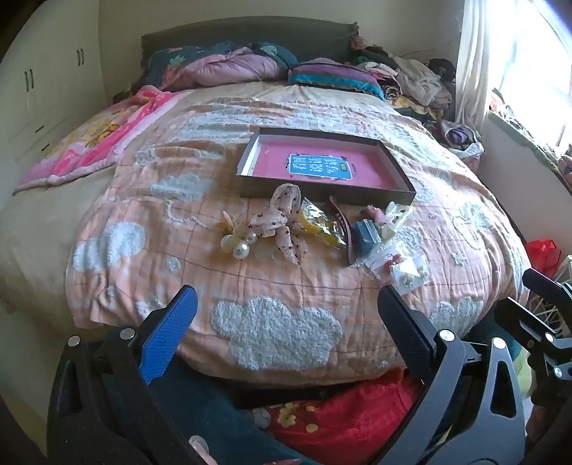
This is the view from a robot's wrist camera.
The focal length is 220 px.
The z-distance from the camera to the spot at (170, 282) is 0.25 m.
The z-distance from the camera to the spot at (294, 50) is 1.55 m.
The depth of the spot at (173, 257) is 0.27 m.
